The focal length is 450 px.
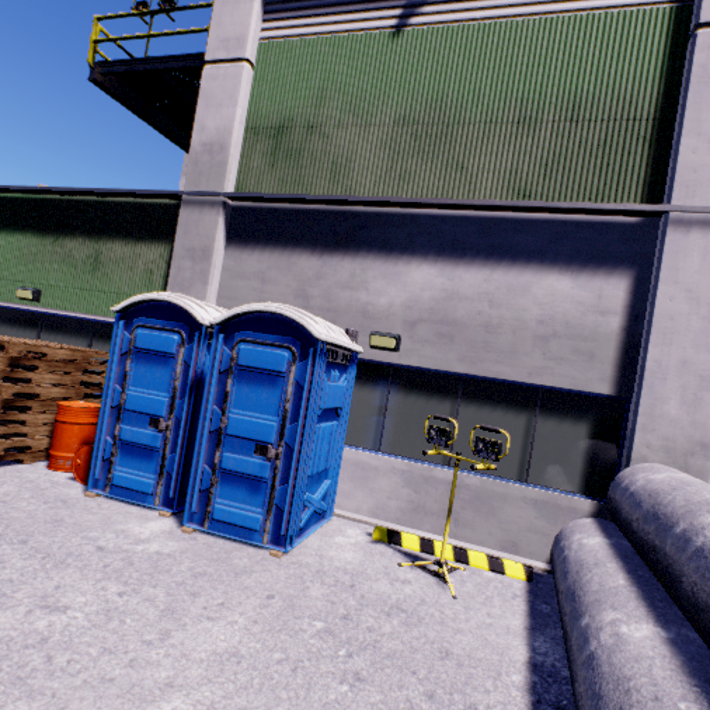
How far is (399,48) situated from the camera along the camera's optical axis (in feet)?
25.2

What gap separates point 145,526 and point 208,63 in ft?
27.0

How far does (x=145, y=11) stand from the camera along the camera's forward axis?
960 cm

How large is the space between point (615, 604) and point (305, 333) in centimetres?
408

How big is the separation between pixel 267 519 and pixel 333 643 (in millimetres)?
1962

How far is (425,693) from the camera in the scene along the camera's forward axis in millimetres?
3211

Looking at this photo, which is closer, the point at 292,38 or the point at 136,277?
the point at 292,38

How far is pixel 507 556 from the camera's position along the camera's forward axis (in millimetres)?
6147

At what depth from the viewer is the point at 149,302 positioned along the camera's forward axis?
657 centimetres

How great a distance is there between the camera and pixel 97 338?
31.7ft

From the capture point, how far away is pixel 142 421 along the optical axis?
6376 millimetres

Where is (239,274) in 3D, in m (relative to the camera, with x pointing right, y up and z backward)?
(-2.07, 1.44, -8.39)

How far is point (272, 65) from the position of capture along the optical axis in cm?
857

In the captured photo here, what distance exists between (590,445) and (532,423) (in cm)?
83

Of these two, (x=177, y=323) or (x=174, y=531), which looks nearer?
(x=174, y=531)

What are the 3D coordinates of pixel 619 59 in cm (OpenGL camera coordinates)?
(381, 423, -643)

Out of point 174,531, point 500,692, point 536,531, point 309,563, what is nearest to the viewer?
point 500,692

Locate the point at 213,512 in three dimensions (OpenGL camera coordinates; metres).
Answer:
(-1.73, -1.97, -5.59)

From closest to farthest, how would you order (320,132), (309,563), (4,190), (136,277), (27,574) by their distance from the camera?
1. (27,574)
2. (309,563)
3. (320,132)
4. (136,277)
5. (4,190)

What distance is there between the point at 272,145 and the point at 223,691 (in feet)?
26.6

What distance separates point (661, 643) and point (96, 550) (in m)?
5.15

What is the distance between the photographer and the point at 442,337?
6.93m

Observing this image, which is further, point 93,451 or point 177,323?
point 93,451
